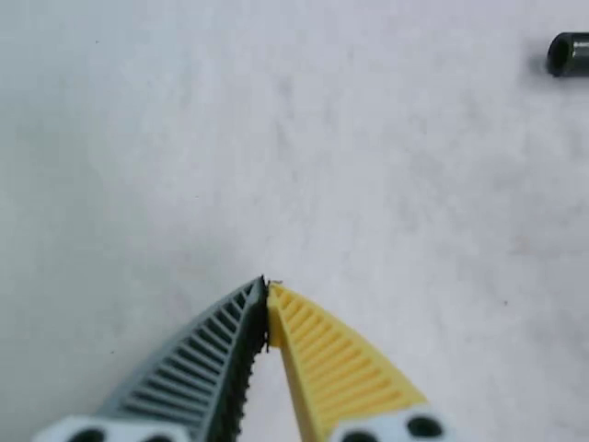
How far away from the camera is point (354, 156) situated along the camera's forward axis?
17.8 cm

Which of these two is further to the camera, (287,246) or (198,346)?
(287,246)

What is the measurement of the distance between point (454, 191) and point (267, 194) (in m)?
0.078

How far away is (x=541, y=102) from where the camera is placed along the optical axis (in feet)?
0.592

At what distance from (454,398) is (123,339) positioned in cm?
12.6

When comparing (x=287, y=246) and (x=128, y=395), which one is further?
(x=287, y=246)

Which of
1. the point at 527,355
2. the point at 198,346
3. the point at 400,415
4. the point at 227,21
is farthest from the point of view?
the point at 227,21

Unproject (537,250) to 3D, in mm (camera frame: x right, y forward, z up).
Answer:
(95, 165, -10)

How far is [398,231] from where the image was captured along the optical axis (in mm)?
169

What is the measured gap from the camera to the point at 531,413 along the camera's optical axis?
15.0cm

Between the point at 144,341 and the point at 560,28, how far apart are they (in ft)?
0.744

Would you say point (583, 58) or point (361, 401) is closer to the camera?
point (361, 401)

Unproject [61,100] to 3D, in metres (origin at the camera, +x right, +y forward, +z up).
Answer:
(-0.106, 0.189, 0.056)

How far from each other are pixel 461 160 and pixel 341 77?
64 mm

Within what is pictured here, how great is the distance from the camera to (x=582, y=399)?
15.1 cm

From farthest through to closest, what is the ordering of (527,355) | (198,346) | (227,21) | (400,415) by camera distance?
(227,21) > (527,355) > (198,346) > (400,415)

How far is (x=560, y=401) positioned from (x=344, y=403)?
0.113 m

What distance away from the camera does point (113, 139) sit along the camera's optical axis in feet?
0.601

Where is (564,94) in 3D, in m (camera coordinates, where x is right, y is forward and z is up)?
(0.117, 0.181, 0.056)

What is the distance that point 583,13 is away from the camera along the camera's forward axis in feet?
0.628

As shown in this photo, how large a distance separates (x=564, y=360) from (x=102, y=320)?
6.94 inches

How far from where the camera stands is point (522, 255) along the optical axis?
0.165 meters

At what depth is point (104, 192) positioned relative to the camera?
0.177 m
